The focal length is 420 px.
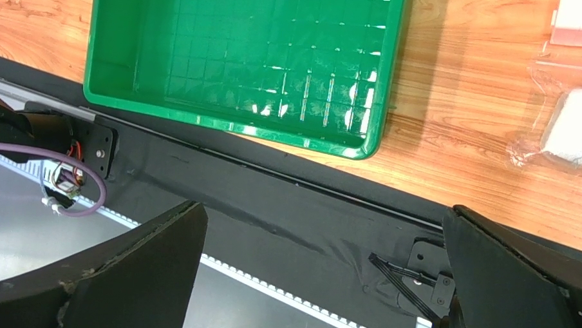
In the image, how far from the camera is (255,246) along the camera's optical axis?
1.553ft

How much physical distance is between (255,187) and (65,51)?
38.1 centimetres

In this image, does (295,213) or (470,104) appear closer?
(470,104)

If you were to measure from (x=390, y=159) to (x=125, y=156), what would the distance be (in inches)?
14.28

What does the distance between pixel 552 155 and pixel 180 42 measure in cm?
42.2

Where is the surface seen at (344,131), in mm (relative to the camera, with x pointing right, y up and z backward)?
(54, 33, -412)

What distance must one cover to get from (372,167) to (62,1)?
20.87 inches

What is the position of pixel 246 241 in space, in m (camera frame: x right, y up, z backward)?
(-0.050, -0.088, -0.479)

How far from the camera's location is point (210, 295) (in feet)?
1.671

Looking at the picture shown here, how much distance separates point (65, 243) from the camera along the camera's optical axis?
63.9 centimetres

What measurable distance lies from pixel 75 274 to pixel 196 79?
44.7cm

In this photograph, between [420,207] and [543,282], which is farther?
[420,207]

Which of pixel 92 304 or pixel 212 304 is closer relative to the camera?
pixel 92 304

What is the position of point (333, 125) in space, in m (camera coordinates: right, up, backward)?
(0.044, 0.039, -0.419)

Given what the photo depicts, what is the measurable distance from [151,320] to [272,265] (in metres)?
0.363

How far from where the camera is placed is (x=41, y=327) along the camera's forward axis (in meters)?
0.068

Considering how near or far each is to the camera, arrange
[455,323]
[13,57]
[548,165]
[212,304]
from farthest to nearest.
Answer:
[13,57], [212,304], [548,165], [455,323]

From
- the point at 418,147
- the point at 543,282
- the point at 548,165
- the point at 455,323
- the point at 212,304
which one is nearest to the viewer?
the point at 543,282

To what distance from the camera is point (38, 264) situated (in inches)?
26.47

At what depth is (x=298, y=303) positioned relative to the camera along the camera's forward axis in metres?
0.449

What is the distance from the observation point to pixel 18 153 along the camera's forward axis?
0.534 m

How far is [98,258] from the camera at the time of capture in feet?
0.301

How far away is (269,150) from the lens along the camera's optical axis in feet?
1.531
